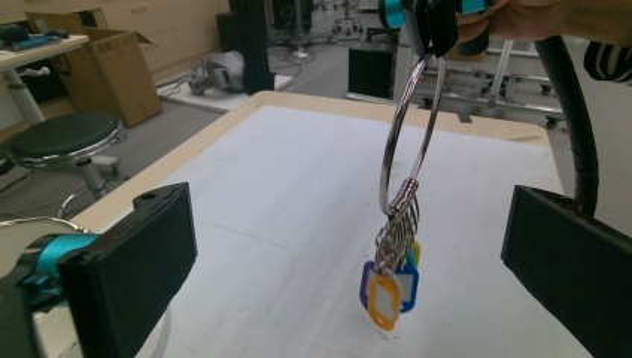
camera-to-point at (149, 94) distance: 2.148 metres
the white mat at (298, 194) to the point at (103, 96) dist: 2.103 metres
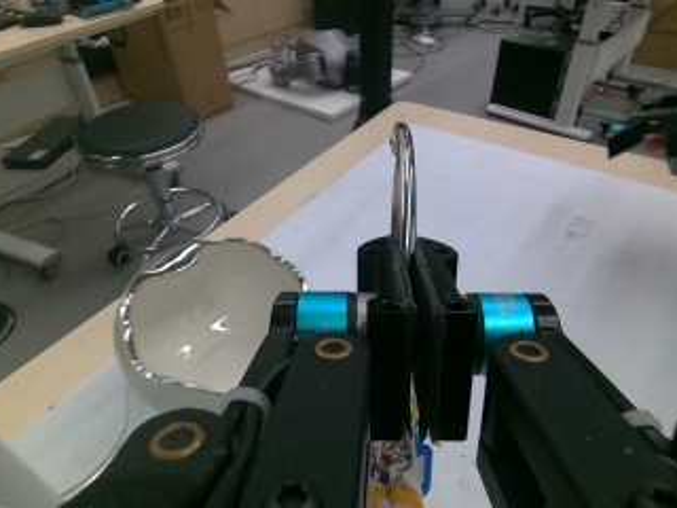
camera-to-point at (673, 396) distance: 0.348 metres
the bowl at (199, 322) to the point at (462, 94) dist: 2.421 metres
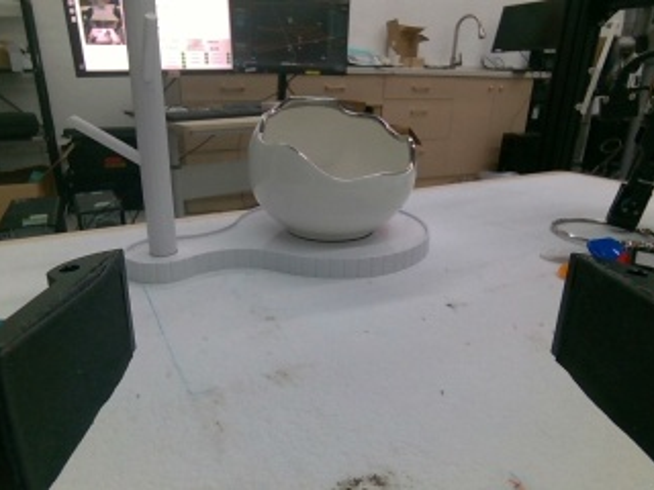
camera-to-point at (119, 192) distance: 2.592 metres
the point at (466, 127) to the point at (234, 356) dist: 3.399 metres
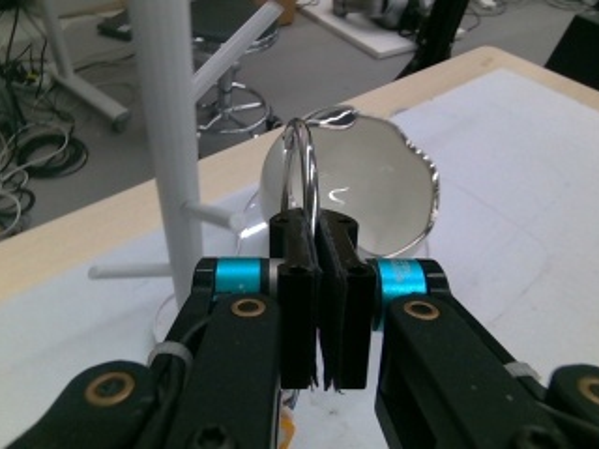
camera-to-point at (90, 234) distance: 0.363 metres
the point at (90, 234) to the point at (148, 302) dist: 0.108 metres
